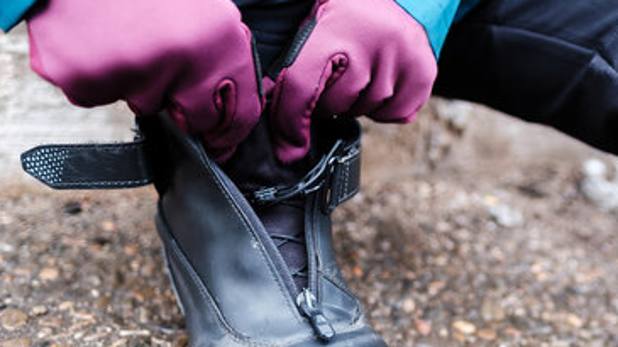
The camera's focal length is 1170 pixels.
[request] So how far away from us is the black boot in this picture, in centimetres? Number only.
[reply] 61.2
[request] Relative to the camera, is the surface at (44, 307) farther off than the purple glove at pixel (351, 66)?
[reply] yes
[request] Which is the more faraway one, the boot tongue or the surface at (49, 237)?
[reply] surface at (49, 237)
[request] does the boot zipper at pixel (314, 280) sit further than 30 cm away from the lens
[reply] yes
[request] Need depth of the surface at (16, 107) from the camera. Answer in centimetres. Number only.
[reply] 83.4
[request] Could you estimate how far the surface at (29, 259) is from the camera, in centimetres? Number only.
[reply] 76.4
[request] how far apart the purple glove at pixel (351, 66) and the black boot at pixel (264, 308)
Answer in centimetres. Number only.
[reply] 13.4
